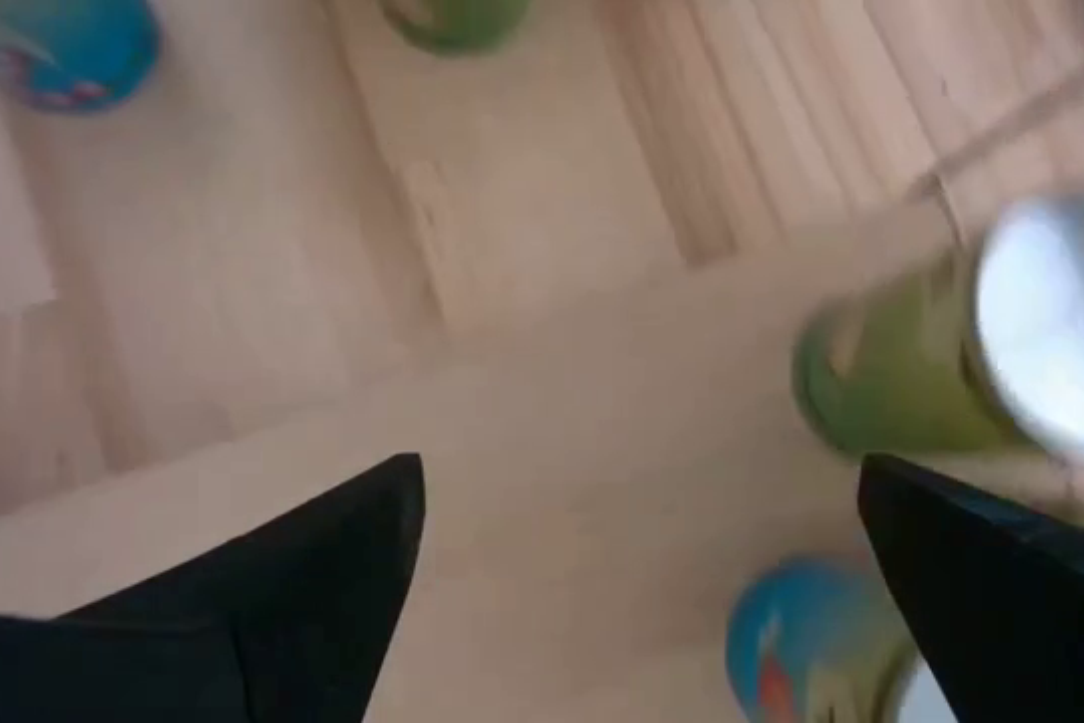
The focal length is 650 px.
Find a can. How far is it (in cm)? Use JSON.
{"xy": [1030, 348], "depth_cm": 15.5}
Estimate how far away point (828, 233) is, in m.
0.260
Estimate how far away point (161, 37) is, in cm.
27.7
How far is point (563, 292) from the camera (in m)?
0.287
